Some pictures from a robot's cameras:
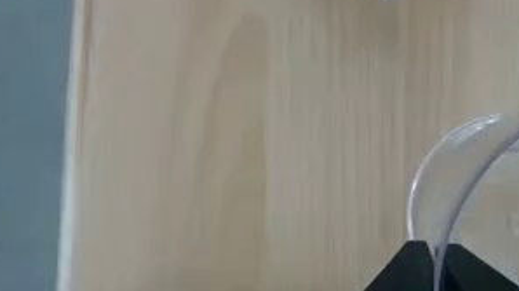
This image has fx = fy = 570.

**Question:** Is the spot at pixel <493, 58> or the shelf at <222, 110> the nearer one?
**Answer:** The spot at pixel <493, 58>.

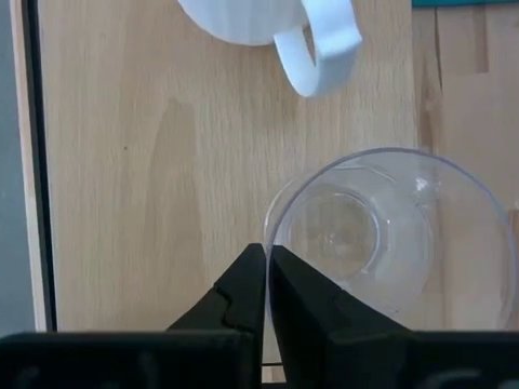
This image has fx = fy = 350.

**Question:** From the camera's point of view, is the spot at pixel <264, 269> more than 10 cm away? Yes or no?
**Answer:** No.

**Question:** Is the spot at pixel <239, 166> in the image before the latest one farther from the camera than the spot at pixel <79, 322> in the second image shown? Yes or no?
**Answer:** Yes.

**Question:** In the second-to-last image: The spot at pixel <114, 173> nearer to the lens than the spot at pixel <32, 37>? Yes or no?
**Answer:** Yes.

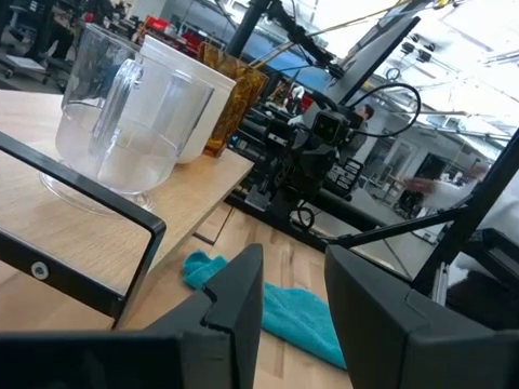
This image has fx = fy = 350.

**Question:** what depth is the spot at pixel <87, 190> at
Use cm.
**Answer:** Approx. 13.6 cm.

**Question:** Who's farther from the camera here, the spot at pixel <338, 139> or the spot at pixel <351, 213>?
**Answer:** The spot at pixel <351, 213>.

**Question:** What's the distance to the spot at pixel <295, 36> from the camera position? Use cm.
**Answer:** Approx. 123.1 cm.

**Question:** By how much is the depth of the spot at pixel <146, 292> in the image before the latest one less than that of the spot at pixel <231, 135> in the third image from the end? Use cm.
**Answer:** 5.6 cm.

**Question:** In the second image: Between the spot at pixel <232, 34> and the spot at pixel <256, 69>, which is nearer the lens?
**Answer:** The spot at pixel <232, 34>.

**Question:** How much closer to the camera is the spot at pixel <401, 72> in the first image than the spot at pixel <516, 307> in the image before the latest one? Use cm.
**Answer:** 11.5 cm.

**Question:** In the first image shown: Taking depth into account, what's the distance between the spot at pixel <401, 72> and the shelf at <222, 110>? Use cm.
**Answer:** Approx. 8.1 cm.

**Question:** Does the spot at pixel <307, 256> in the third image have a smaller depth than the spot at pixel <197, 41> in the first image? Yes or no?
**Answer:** No.

